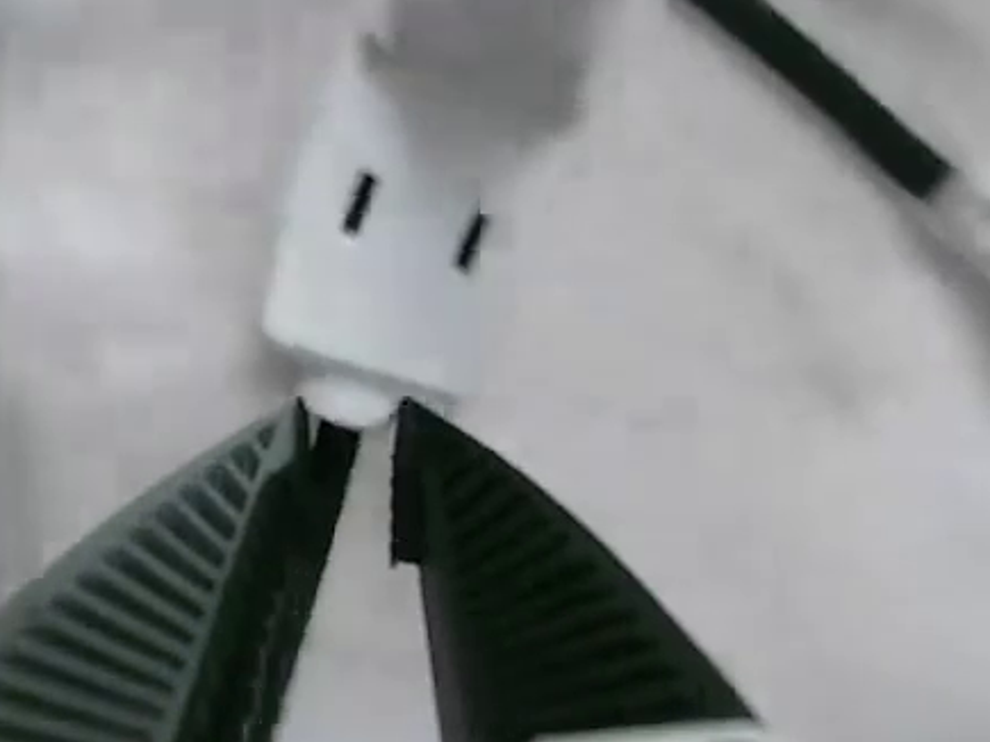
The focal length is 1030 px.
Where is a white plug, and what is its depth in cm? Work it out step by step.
Pixel: (433, 114)
Opposite edges: (326, 97), (515, 171)
Size in pixels = √((515 - 326)² + (171 - 97)²) = 203 px
True size ≈ 2.2 cm
Distance = focal length × true size / size in pixels = 1030 × 2.2 / 203 = 11.2 cm
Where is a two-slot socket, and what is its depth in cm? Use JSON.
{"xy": [363, 192], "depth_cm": 11.6}
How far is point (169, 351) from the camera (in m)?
0.128
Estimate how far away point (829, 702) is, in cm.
14.2
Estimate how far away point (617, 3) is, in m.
0.111
